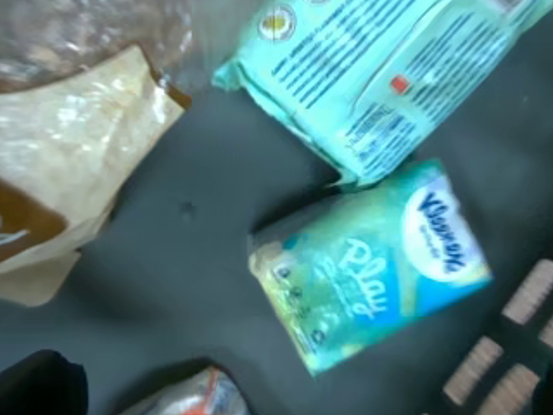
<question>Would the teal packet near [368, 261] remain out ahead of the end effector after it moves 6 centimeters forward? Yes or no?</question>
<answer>yes</answer>
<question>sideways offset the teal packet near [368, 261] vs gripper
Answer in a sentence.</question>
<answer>The sideways correction needed to align the end effector with the teal packet near [368, 261] is 2.2 centimeters to the right.</answer>
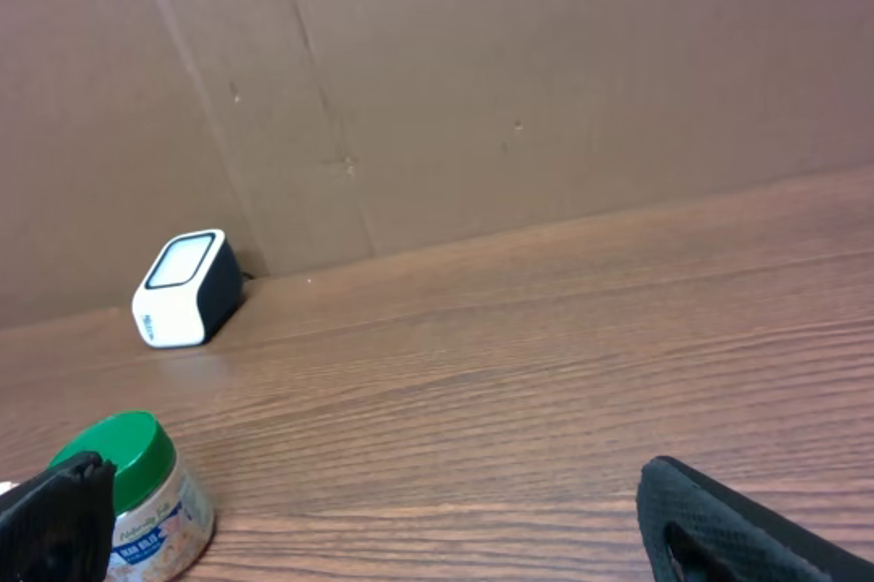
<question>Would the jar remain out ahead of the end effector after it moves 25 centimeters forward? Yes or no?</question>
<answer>no</answer>
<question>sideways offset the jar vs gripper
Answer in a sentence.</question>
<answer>The sideways correction needed to align the end effector with the jar is 12.7 centimeters to the left.</answer>
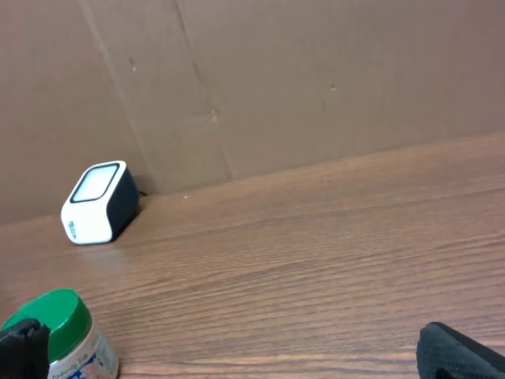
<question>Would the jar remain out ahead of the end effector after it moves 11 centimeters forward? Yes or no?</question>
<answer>yes</answer>
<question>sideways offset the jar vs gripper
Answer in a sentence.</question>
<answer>The sideways correction needed to align the end effector with the jar is 12.7 centimeters to the left.</answer>
